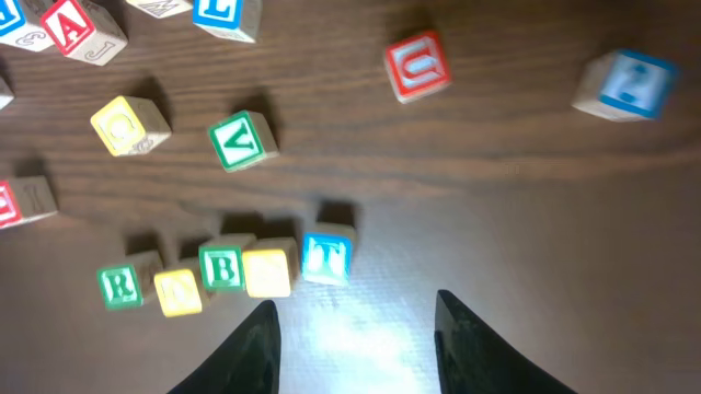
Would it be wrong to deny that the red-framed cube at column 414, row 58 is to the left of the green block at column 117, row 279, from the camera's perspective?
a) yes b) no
b) no
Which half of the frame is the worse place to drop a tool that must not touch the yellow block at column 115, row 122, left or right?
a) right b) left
b) left
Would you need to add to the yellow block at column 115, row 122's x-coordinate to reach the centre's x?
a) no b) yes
b) yes
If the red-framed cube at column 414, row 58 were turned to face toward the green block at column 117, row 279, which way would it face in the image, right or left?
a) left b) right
a) left
